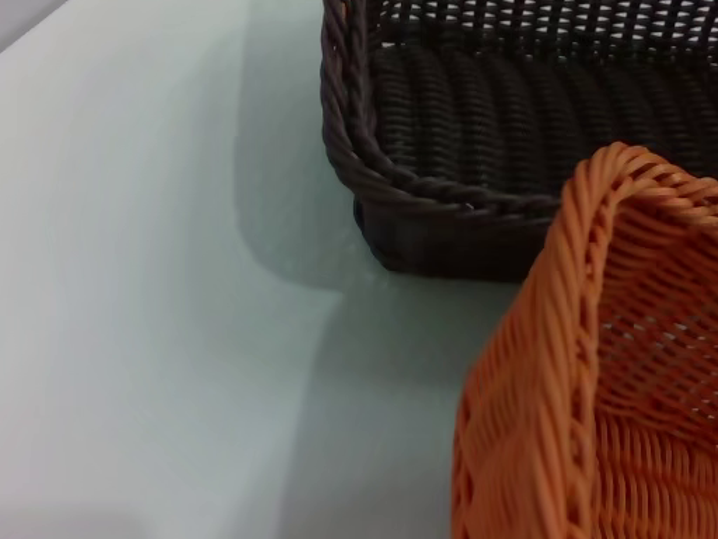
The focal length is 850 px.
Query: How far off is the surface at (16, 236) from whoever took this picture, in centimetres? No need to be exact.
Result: 37 cm
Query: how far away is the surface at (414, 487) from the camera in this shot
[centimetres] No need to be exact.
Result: 33 cm
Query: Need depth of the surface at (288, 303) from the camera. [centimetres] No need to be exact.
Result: 37 cm
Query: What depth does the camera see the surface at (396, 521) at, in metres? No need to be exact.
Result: 0.32 m
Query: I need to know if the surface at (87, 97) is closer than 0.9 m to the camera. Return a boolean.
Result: True
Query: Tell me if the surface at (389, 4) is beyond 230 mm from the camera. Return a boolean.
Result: True
